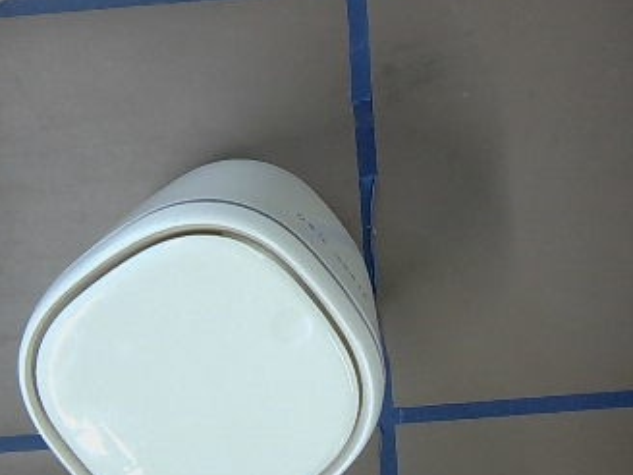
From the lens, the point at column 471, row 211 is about 467mm away.
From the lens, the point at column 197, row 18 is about 447mm away.
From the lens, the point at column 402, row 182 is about 465mm away.
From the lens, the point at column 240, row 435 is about 356mm away.
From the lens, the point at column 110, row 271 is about 339mm away.
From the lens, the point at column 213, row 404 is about 353mm away.
